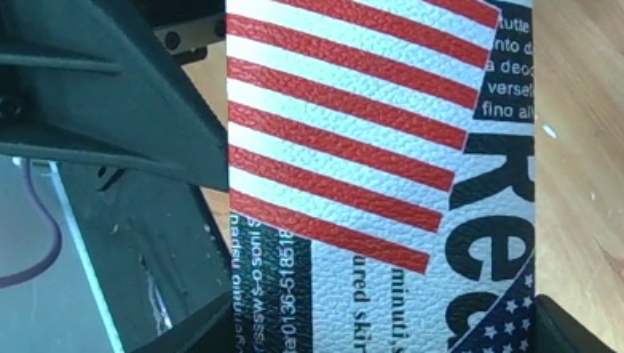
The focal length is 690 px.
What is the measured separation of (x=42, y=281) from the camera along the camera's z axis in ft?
1.93

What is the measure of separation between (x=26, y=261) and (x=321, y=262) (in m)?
0.54

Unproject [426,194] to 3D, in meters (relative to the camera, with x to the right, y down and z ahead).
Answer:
(0.020, 0.003, 0.116)

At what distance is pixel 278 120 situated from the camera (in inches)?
4.82

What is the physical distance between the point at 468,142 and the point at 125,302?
17.30 inches

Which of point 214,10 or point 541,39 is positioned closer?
point 214,10

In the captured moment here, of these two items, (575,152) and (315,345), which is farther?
(575,152)

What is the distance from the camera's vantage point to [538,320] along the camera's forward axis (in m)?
0.12

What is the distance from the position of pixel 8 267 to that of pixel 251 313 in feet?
1.81

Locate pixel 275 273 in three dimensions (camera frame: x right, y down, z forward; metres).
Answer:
(-0.006, 0.017, 0.124)

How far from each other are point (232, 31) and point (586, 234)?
0.751ft

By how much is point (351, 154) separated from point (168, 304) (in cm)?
39.2

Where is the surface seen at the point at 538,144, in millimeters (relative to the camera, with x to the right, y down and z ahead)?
(109, -16, 322)

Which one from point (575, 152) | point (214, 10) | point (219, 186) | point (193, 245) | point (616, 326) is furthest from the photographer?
point (193, 245)

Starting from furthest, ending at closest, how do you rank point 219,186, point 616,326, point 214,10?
point 616,326 → point 214,10 → point 219,186

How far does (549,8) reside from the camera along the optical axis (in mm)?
326

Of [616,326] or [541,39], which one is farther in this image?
[541,39]

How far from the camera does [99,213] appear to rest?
0.54 meters

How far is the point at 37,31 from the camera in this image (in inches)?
6.87

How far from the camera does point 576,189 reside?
30.7 centimetres

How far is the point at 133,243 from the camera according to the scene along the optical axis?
514 mm

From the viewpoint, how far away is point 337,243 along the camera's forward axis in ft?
0.39

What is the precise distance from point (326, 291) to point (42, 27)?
0.10 m
